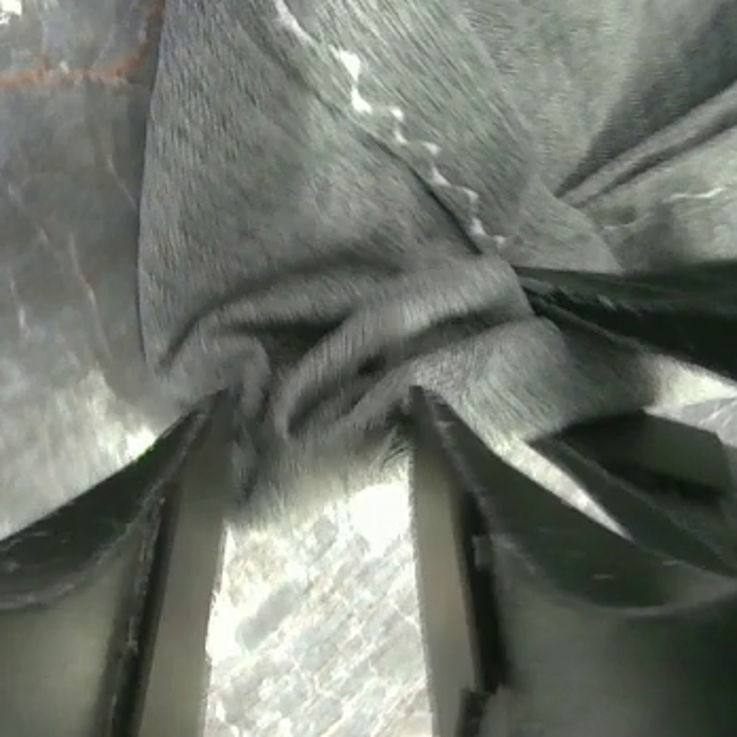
Check whether the end effector's approach axis comes within 0.02 m of the cloth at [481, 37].
No.

Say the depth of the cloth. I need it in m. A rough figure will do.
0.18 m.

